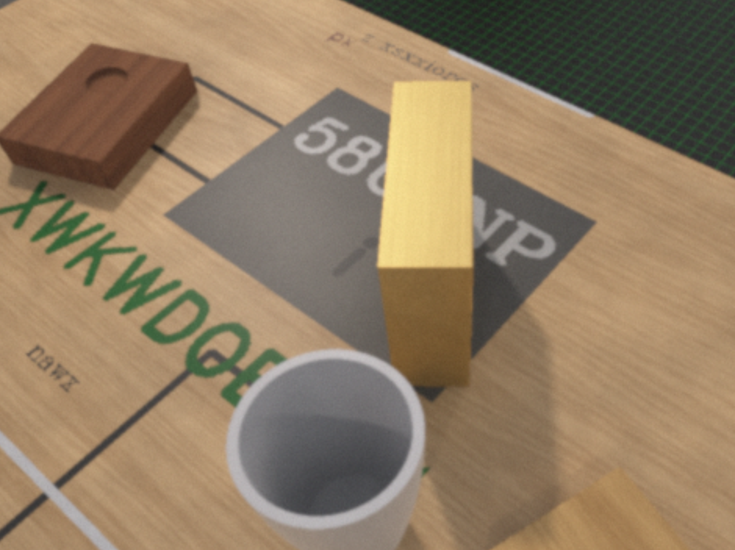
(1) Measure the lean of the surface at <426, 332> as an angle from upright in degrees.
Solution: About 0 deg.
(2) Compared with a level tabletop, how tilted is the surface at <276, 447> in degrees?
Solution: About 83 deg.
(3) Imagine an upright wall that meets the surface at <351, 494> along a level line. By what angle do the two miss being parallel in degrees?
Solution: About 90 deg.
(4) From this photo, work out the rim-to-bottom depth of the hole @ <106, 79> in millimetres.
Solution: About 3 millimetres.
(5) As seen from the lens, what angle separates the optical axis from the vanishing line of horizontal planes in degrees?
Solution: About 50 deg.
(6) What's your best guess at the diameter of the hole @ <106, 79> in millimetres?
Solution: About 21 millimetres.
